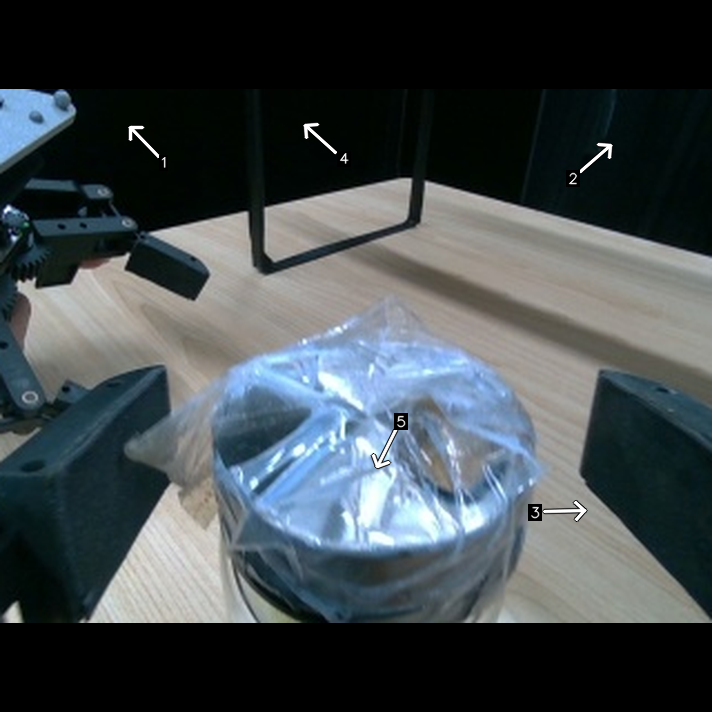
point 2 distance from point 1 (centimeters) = 134.7
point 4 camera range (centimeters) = 127.1
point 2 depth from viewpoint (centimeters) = 148.5
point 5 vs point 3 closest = point 5
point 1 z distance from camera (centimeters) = 98.9
